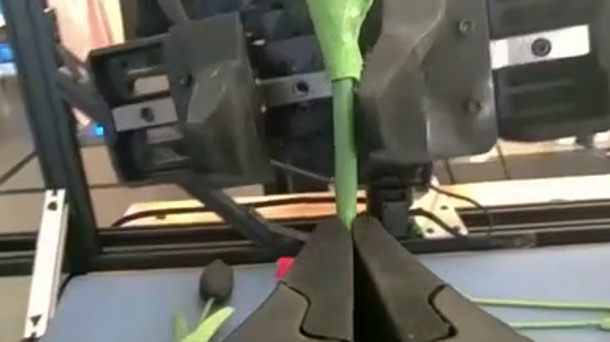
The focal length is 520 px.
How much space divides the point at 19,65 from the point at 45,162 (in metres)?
0.104

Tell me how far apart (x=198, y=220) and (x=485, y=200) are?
1.256 ft

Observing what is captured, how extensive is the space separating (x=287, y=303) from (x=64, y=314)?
0.537m

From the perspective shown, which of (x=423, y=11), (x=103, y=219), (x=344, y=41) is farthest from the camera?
(x=103, y=219)

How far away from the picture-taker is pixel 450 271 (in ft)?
1.835

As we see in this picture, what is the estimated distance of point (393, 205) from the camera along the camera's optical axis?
587mm

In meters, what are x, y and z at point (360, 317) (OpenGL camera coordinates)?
(0.009, -0.025, -0.088)

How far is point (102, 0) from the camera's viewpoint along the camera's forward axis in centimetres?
369.5

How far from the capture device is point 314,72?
184 millimetres

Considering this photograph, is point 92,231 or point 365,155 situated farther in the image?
point 92,231

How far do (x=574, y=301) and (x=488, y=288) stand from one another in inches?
3.09

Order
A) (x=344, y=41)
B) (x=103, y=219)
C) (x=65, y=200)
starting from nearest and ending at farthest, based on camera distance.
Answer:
(x=344, y=41) < (x=65, y=200) < (x=103, y=219)

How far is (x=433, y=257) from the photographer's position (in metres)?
0.587

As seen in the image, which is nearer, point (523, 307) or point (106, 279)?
point (523, 307)

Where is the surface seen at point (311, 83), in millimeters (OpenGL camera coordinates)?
(2, 32, -185)

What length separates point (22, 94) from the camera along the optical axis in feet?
1.684

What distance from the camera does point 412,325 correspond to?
0.065 metres

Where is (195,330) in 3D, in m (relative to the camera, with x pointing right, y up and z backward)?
(-0.100, -0.145, -0.470)

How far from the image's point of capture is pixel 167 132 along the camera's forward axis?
0.205 m

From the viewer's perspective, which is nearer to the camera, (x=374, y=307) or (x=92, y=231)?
(x=374, y=307)

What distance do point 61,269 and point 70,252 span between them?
0.024 metres

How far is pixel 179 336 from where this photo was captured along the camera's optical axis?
18.97 inches

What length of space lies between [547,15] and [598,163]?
3133 millimetres
